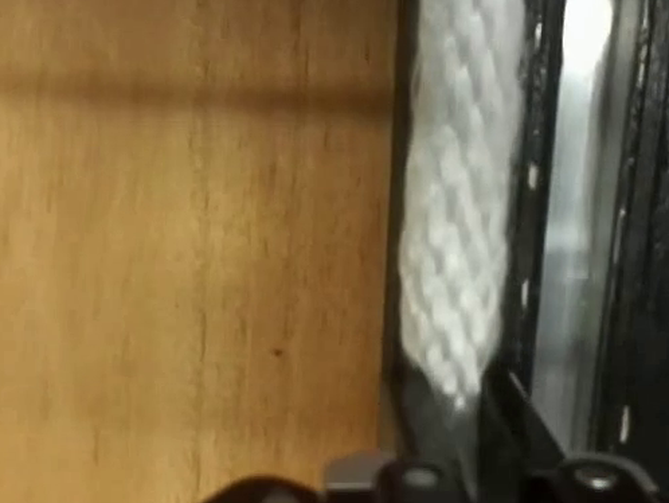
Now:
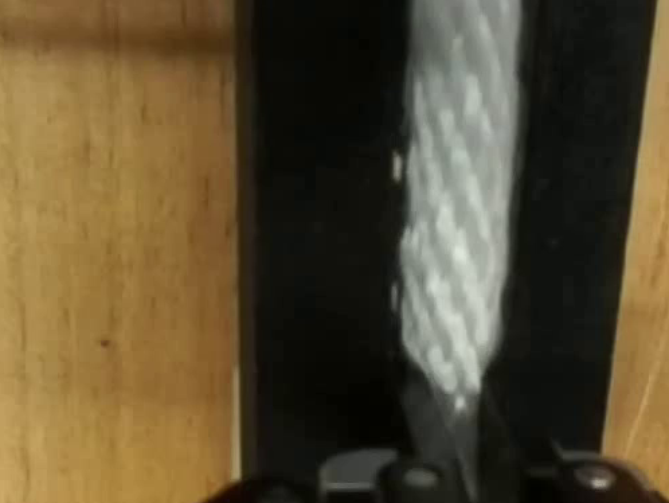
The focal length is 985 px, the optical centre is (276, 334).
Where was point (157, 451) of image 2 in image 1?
[318, 455]
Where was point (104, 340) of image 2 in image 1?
[275, 350]
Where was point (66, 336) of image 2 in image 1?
[241, 346]
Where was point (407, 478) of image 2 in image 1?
on the gripper
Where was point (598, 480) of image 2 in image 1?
on the gripper
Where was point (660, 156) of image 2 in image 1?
out of view
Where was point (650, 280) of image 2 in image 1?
out of view
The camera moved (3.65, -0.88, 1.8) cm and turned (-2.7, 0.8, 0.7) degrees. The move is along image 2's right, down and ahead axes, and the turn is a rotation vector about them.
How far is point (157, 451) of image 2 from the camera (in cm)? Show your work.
In image 1: (318, 455)
Lens distortion: small
Without the rotation = (318, 455) rotated by (2.7, -0.8, -0.7) degrees = (305, 408)
Disparity in x = 305 - 157 = 148 px
Pixels from centre = 305 - 276 = 29 px
Depth = (focal length * move right - pixels from centre * move ahead) / disparity = (985 * 3.65 - 29 * 1.8) / 148 = (3595.25 - 52.2) / 148 = 3543.05 / 148 = 23.9 cm
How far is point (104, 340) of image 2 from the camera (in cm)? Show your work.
In image 1: (275, 350)
Lens distortion: small
Without the rotation = (275, 350) rotated by (2.7, -0.8, -0.7) degrees = (261, 304)
Disparity in x = 261 - 104 = 157 px
Pixels from centre = 261 - 276 = -15 px
Depth = (focal length * move right - pixels from centre * move ahead) / disparity = (985 * 3.65 - (-15) * 1.8) / 157 = (3595.25 - (-27)) / 157 = 3622.25 / 157 = 23.1 cm
